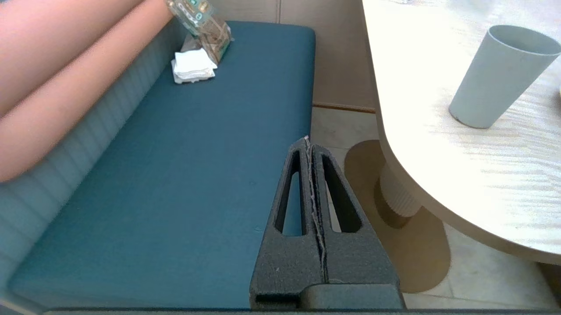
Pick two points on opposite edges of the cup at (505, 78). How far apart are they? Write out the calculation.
True size ≈ 7.3 cm
Edges: (476, 51), (521, 94)
Size in the image = sqrt((521 - 476)^2 + (94 - 51)^2) = 62 px
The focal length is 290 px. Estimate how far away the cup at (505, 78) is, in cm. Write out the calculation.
Depth = focal length * true size / size in the image = 290 * 7.3 / 62 = 34.1 cm
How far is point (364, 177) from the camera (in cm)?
132.1
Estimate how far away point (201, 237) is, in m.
0.587
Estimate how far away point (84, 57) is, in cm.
60.6
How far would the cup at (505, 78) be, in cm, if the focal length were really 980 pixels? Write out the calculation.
Depth = focal length * true size / size in the image = 980 * 7.3 / 62 = 115.4 cm
